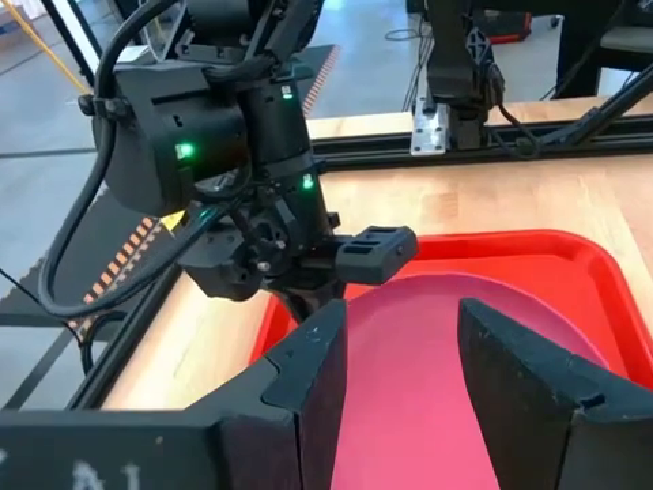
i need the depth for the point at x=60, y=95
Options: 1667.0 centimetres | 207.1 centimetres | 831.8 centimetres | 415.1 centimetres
415.1 centimetres
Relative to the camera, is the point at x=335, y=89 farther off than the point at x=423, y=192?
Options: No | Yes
Yes
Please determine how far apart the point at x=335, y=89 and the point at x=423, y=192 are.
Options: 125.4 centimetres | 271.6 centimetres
271.6 centimetres
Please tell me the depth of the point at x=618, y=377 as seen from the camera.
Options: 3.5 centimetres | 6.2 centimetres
6.2 centimetres
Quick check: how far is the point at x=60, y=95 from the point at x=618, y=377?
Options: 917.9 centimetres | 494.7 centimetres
494.7 centimetres
